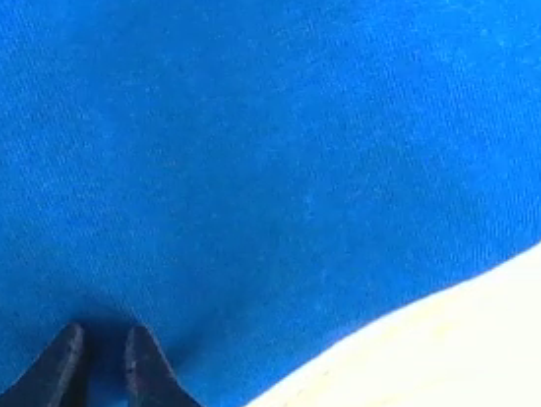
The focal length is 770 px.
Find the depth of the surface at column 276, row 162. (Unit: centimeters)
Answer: 14.7 cm.
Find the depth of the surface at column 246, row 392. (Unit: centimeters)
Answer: 16.0 cm.
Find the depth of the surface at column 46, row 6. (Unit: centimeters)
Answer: 12.3 cm.
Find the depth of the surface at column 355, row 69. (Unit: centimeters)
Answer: 14.8 cm.
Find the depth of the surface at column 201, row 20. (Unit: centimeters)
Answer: 13.4 cm.
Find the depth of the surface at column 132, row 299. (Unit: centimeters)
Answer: 14.3 cm.
